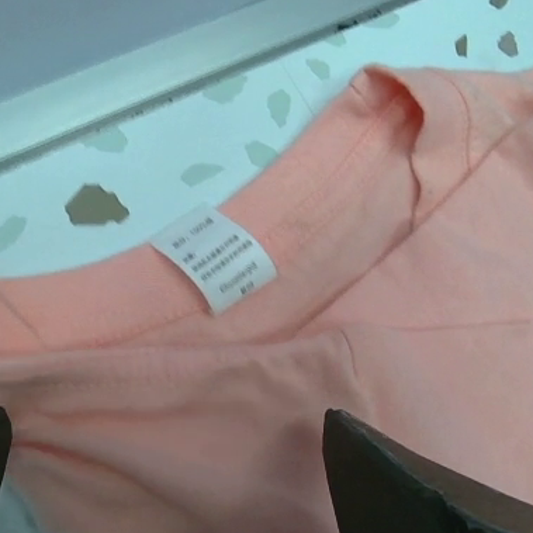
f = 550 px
<question>The pink cloth at (x=446, y=228) would fall on which page of a book spread, right or left, if the image is printed mirrored?
(A) right (B) left</question>
<answer>B</answer>
<question>Sliding the pink cloth at (x=446, y=228) straight sideways out of the frame, which way is the longer trip, left or right?
(A) right (B) left</question>
<answer>B</answer>
